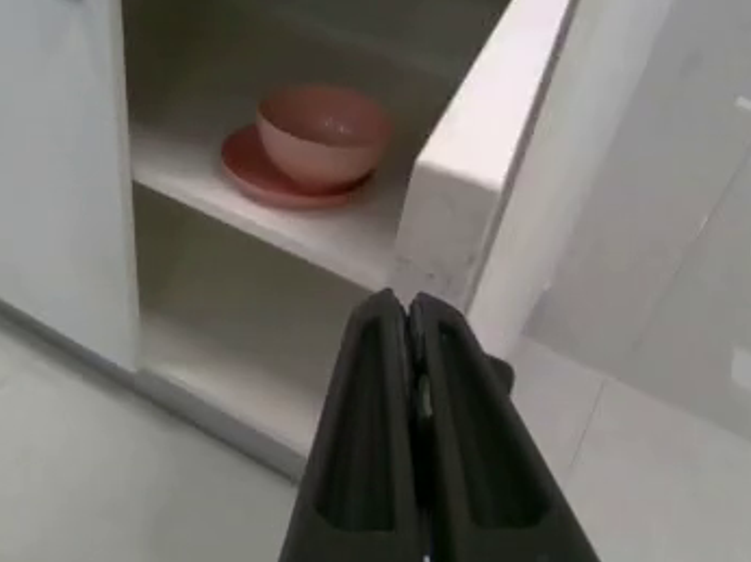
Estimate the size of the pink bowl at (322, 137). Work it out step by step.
Actual span ≈ 13.1 cm
Edge pixels: (261, 137), (387, 137)
Apparent span = 387 − 261 = 126 px
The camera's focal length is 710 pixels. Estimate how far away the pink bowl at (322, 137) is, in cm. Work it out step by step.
Distance = focal length × actual span ÷ apparent span = 710 × 13.1 ÷ 126 = 73.8 cm
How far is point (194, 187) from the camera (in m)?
0.739
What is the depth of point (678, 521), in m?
1.039
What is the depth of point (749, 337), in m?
1.183
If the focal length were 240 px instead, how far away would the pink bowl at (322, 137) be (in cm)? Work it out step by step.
Distance = focal length × actual span ÷ apparent span = 240 × 13.1 ÷ 126 = 25.0 cm
